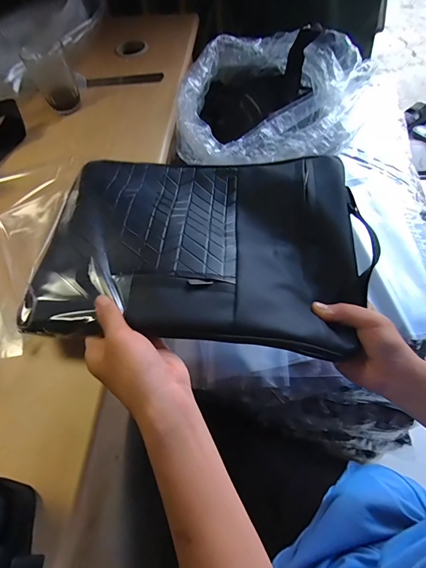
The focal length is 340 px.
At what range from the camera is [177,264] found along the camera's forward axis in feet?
1.150

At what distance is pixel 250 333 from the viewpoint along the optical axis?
0.317m

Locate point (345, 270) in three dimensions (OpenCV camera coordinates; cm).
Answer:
(14.6, -1.5, 37.0)

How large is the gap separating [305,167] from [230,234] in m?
0.135

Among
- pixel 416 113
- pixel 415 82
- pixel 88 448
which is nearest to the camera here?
pixel 88 448

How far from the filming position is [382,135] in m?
0.741

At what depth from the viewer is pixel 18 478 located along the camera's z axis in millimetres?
303

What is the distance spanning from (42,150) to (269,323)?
46.7cm

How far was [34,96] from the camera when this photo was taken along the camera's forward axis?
639 millimetres

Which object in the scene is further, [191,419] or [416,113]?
[416,113]

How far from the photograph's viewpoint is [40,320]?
330 mm

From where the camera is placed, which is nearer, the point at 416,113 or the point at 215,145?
the point at 215,145

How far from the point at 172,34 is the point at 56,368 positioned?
70.7 centimetres

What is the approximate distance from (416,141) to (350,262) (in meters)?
1.624

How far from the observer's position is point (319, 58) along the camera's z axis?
65.1 cm

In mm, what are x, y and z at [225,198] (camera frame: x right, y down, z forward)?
(17, -116, 456)

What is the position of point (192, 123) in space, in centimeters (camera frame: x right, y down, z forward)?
(-3.4, -26.2, 54.7)

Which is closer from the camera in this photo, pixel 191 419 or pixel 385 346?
pixel 191 419

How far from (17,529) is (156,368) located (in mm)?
183

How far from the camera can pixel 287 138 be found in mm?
556

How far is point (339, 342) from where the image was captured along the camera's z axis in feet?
1.093

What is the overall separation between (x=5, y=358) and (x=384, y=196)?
0.655 m

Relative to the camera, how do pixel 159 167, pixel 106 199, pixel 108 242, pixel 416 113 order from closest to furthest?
pixel 108 242 < pixel 106 199 < pixel 159 167 < pixel 416 113
